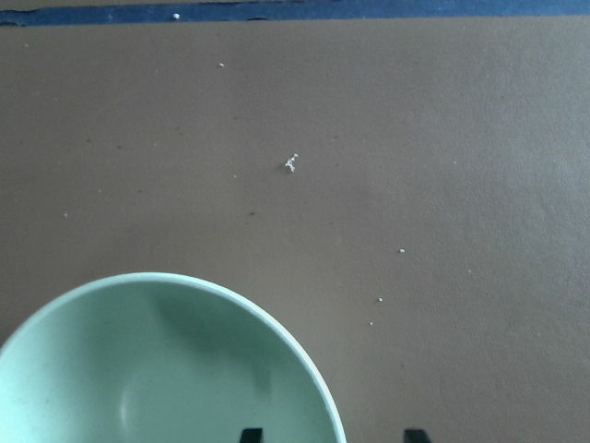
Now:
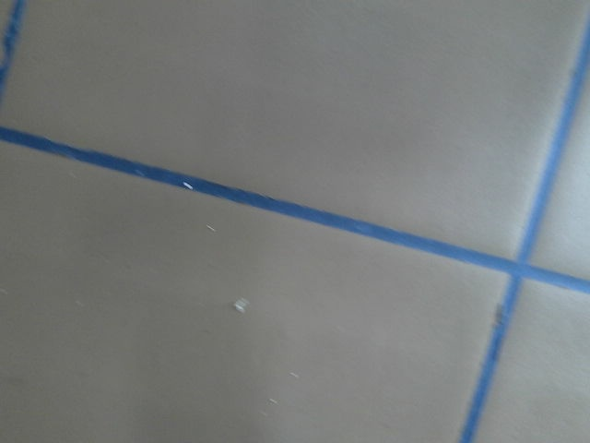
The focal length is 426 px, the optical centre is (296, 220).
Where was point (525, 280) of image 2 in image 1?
out of view
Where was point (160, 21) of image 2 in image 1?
out of view
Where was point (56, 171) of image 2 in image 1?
[4, 45]
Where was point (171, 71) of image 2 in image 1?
out of view
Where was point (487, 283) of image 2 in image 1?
out of view
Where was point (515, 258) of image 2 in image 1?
out of view
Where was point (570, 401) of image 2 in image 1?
out of view
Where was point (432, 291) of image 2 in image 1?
[577, 72]
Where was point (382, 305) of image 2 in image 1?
[502, 113]
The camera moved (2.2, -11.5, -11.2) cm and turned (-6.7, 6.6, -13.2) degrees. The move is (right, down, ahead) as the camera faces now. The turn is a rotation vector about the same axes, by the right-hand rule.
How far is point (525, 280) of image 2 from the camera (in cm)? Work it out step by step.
Same point in image 1: out of view, so can't triangulate
Depth by eye ~ 31.8 cm
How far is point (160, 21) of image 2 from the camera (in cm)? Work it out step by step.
Same point in image 1: out of view, so can't triangulate
Depth by eye ~ 30.0 cm
